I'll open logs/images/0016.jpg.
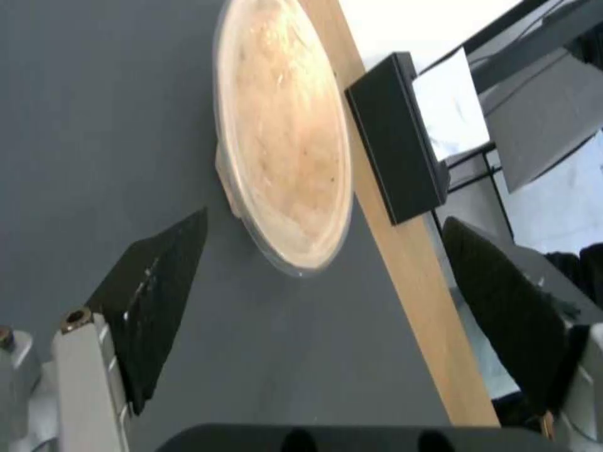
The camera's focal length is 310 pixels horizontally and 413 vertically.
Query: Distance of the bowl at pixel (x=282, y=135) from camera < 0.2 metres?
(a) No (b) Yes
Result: a
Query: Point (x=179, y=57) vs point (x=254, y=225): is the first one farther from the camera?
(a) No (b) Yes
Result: b
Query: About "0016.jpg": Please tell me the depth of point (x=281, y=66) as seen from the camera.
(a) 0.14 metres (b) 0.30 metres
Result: b
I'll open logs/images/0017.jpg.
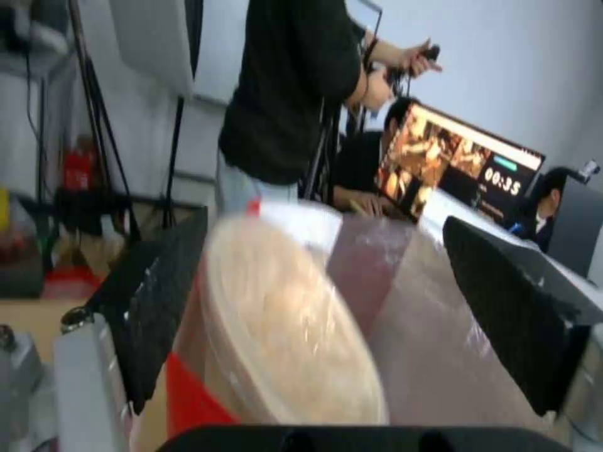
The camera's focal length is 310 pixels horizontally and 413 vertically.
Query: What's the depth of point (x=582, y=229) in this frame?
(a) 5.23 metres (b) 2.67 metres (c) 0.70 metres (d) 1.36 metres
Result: d
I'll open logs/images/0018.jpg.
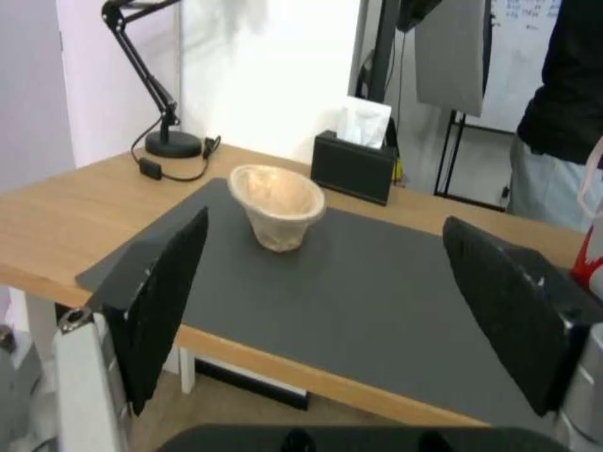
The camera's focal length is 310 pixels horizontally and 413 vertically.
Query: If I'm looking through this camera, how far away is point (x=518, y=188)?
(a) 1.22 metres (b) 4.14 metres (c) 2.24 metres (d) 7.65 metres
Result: a
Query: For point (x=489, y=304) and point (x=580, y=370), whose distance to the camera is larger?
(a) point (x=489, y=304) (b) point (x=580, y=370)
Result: a
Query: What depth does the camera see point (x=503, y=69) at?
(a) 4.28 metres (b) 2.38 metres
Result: b
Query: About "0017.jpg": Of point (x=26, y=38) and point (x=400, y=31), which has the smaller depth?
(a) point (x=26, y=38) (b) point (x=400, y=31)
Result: a
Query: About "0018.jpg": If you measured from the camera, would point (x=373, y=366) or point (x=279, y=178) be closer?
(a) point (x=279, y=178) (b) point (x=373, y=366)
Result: b
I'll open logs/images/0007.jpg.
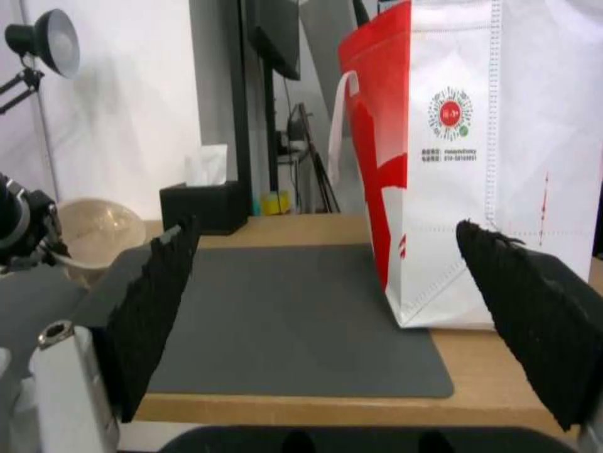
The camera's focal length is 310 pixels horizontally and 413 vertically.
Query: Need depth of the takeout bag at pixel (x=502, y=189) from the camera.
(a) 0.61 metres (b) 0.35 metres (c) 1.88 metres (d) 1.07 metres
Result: b
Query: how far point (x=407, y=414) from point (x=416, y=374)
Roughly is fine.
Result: 0.04 metres.
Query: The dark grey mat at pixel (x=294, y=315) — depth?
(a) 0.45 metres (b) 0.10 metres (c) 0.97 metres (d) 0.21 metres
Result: a
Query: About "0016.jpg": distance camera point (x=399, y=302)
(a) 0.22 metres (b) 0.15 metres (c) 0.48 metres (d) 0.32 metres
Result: c
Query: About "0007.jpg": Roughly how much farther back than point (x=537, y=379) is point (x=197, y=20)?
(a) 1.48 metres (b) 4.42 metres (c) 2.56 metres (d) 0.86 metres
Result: d
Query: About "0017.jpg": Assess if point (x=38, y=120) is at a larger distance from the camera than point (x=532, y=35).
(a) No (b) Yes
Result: a
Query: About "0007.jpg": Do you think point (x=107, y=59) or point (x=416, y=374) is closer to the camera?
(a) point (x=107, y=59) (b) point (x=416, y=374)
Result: b
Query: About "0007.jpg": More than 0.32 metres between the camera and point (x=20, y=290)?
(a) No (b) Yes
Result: b
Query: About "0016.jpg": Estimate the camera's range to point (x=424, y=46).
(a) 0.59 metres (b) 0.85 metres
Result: a
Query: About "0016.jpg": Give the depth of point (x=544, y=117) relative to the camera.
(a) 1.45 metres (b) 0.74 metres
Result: a
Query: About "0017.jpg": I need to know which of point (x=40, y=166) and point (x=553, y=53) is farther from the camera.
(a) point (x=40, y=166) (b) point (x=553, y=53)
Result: b
